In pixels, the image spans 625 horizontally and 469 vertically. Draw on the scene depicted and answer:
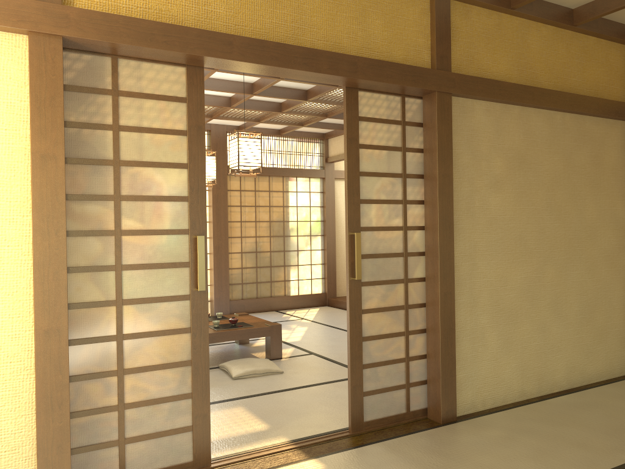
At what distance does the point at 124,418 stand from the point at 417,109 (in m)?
2.68

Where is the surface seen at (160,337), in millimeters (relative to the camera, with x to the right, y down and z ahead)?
(-813, 551, 2902)

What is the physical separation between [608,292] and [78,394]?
4.19 m

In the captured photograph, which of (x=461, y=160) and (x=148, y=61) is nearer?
(x=148, y=61)

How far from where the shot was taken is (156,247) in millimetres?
2892

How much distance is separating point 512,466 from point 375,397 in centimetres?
95

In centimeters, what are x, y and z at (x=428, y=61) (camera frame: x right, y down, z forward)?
(78, -116, 365)

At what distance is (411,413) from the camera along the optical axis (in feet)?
12.2

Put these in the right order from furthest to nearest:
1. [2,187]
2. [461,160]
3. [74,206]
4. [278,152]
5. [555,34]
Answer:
[278,152]
[555,34]
[461,160]
[74,206]
[2,187]

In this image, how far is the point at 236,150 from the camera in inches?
181

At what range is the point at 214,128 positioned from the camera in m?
8.39

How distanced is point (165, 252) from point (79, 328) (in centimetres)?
57

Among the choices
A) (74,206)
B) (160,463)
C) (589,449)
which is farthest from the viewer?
(589,449)

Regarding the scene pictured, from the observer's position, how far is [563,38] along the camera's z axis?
4.35 meters

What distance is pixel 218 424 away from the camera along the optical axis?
3.67m

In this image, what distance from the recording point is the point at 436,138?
363 centimetres

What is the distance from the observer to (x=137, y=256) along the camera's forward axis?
112 inches

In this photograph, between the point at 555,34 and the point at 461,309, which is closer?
the point at 461,309

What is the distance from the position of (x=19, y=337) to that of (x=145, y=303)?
611 mm

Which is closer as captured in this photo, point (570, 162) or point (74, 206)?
point (74, 206)

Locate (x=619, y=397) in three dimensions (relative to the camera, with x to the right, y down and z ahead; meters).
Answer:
(2.32, 1.23, 4.09)

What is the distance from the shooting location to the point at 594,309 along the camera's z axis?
179 inches

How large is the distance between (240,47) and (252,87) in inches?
136
